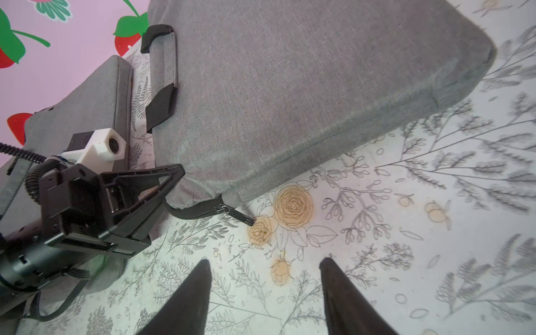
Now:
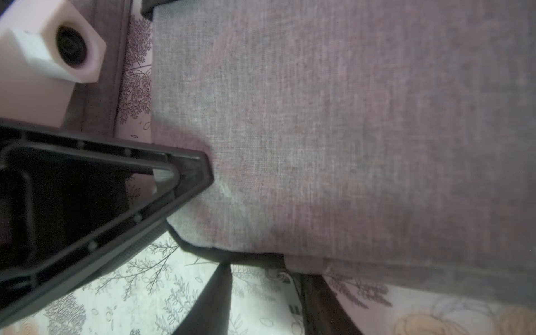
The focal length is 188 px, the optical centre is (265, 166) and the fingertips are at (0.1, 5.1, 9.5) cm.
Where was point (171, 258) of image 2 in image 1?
[158, 254]
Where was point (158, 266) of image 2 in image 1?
[152, 263]
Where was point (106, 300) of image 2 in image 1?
[124, 303]
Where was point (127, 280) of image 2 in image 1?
[136, 283]
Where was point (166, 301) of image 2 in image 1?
[158, 280]
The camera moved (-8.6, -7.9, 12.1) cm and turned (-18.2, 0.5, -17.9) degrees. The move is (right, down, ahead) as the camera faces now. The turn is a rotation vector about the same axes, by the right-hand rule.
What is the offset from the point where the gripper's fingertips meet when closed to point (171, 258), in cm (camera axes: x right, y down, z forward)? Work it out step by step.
In image 1: (158, 254)
Lens distortion: small
Corrected for the turn = (158, 254) rotated by (18.2, -0.5, 17.9) degrees = (151, 156)
Parallax in y = 156 - 258 = -102 px
Pixels from centre = 156 - 166 = -10 px
Depth = (focal length * move down - pixels from centre * move ahead) / parallax = (188 * (-7.9) - (-10) * 12.1) / (-102) = (-1485.2 - (-121)) / (-102) = -1364.2 / (-102) = 13.4 cm
Right of the camera ~ -6.7 cm
Down from the camera ~ 6.1 cm
From the fingertips = (right, down, depth) - fingertips = (-6.7, 6.1, 13.4) - (0.1, 5.1, 9.5) = (-6.8, 1.0, 3.9) cm
Between the fingers? no
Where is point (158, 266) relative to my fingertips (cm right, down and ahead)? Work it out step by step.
In image 1: (152, 263)
Lens distortion: small
Corrected for the turn = (152, 263) rotated by (18.2, -0.5, 17.9) degrees = (144, 162)
Parallax in y = 162 - 266 = -104 px
Pixels from centre = 162 - 166 = -4 px
Depth = (focal length * move down - pixels from centre * move ahead) / parallax = (188 * (-7.9) - (-4) * 12.1) / (-104) = (-1485.2 - (-48.4)) / (-104) = -1436.8 / (-104) = 13.8 cm
Right of the camera ~ -7.9 cm
Down from the camera ~ 6.9 cm
From the fingertips = (right, down, depth) - fingertips = (-7.9, 6.9, 13.8) - (0.1, 5.1, 9.5) = (-8.0, 1.8, 4.3) cm
Between the fingers? no
